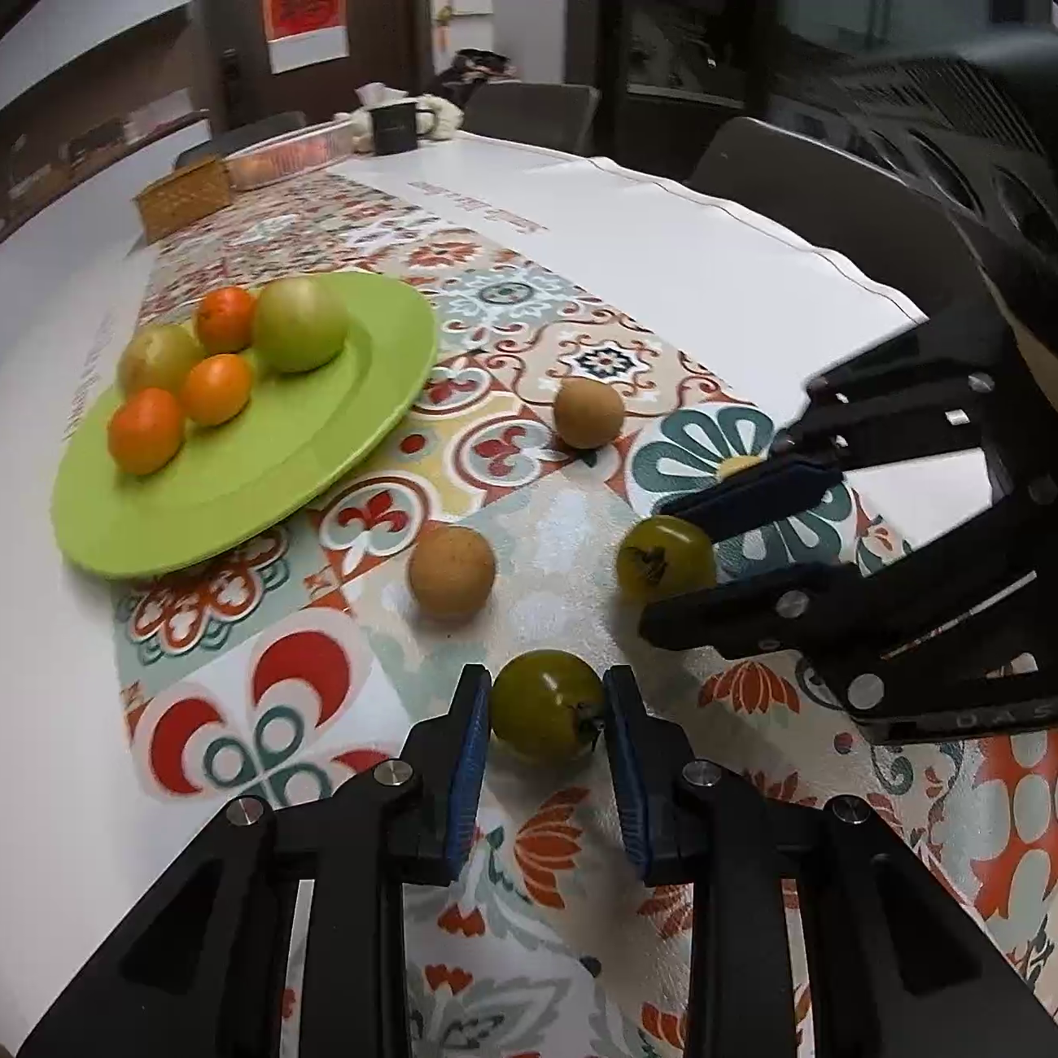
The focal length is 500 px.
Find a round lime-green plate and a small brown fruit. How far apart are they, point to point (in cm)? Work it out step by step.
Round lime-green plate: pixel (309, 427), depth: about 19.4 cm
Small brown fruit: pixel (590, 409), depth: about 17.6 cm
Difference in the image plane: about 11.8 cm
Depth difference = 19.4 - 17.6 = 1.8 cm
Total distance = sqrt(difference in the image plane^2 + depth difference^2) = sqrt(11.8^2 + 1.8^2) = 11.9 cm
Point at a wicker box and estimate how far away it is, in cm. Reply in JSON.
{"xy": [192, 192], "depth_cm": 47.4}
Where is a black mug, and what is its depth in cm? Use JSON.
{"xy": [386, 141], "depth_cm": 59.2}
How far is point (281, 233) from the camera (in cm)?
38.3
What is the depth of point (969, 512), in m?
0.182
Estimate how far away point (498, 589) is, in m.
0.157
